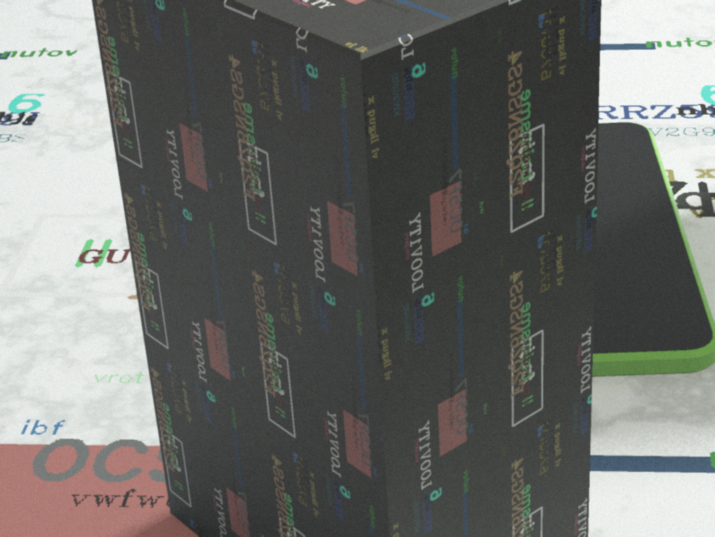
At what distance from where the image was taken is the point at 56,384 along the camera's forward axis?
483mm

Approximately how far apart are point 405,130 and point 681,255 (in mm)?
238

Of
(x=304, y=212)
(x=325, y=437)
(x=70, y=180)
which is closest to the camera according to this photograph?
(x=304, y=212)

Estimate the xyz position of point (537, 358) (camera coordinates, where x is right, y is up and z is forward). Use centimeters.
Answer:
(4.0, -2.0, 34.9)

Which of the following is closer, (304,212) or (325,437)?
(304,212)

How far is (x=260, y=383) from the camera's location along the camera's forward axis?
357 mm

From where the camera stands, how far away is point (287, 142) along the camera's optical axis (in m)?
0.31

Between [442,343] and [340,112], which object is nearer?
[340,112]

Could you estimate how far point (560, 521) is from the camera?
0.38 m

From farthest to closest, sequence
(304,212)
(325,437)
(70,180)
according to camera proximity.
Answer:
(70,180)
(325,437)
(304,212)

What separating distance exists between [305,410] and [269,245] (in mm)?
40

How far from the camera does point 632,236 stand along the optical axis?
523mm

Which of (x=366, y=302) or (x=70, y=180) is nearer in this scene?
(x=366, y=302)

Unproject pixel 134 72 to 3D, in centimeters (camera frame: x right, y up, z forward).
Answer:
(-4.9, 4.3, 34.7)

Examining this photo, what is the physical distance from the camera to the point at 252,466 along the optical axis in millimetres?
376

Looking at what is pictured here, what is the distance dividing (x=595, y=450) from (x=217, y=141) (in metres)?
0.17

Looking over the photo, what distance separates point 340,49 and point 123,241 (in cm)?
28.5

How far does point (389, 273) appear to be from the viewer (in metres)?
0.31

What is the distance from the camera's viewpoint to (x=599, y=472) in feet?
1.42

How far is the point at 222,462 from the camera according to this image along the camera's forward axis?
388 millimetres

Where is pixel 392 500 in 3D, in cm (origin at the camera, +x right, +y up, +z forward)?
(0.7, -4.9, 33.3)

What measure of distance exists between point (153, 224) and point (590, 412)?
0.11m

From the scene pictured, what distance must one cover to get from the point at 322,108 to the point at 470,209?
0.04 m
